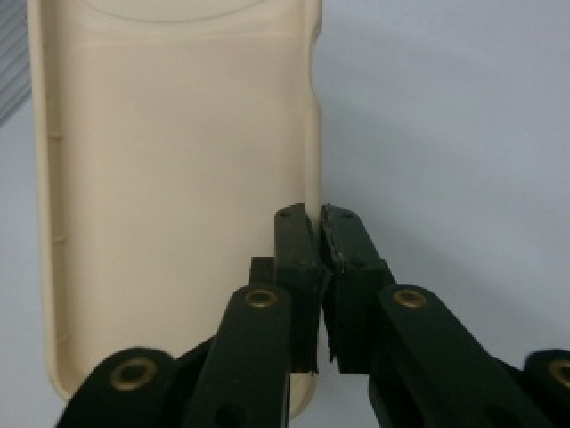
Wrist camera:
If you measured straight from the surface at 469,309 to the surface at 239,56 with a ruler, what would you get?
Around 0.129 metres.

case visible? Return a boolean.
True

